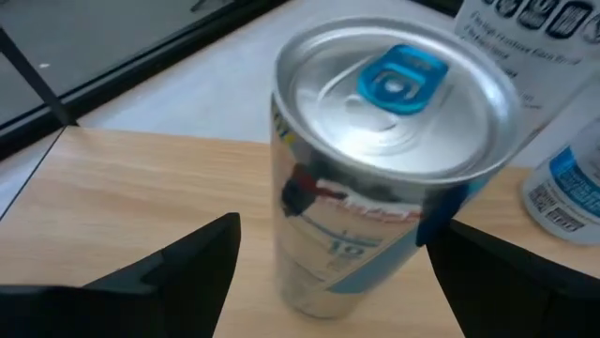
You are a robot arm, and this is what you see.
the white can at <536, 34> side-to-side offset from the fingertips (centimeters): right: 6.6
end effector advance needed to reach the white can at <536, 34> (centimeters): 1.1
required vertical end effector shift to the white can at <536, 34>, wrist frame (centimeters): up: 6.4
